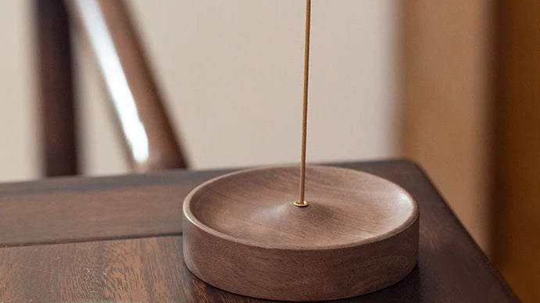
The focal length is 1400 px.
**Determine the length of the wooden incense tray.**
~10.0 cm

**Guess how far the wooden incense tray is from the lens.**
~59.9 cm

